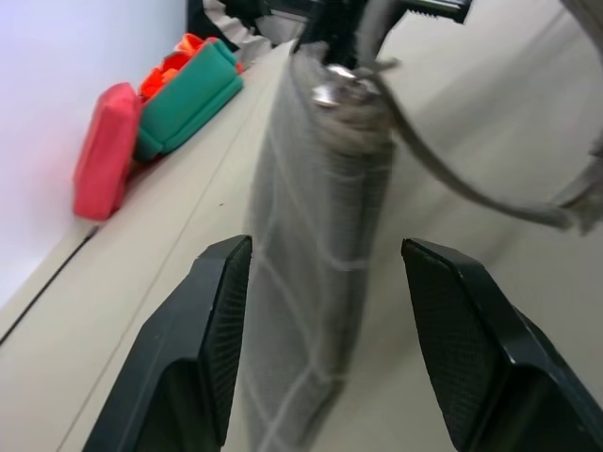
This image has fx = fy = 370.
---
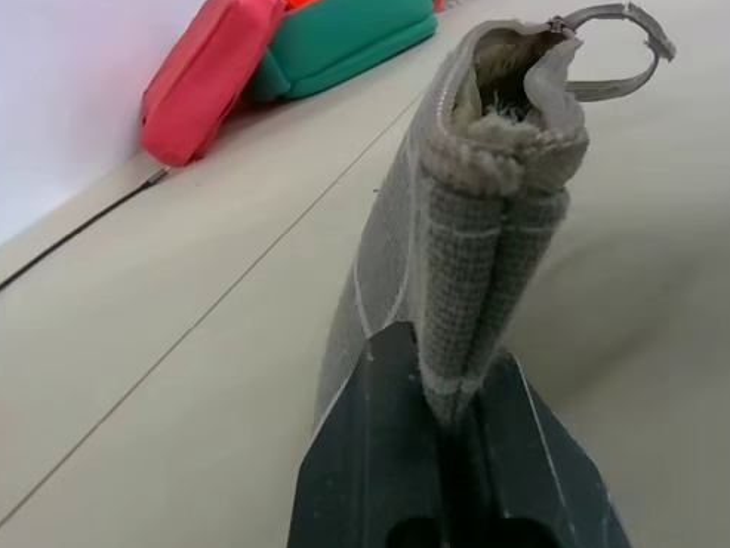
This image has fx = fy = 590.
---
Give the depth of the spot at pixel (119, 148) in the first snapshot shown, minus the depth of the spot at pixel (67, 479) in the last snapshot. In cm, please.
30.0 cm
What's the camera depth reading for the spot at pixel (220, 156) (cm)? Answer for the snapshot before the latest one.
46.9 cm
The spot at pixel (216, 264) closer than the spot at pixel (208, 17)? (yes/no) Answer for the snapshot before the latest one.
Yes
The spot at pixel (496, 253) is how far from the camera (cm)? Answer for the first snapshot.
13.4 cm
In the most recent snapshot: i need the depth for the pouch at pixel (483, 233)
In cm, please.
5.8 cm
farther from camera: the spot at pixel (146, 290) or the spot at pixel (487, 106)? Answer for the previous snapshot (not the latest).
The spot at pixel (146, 290)
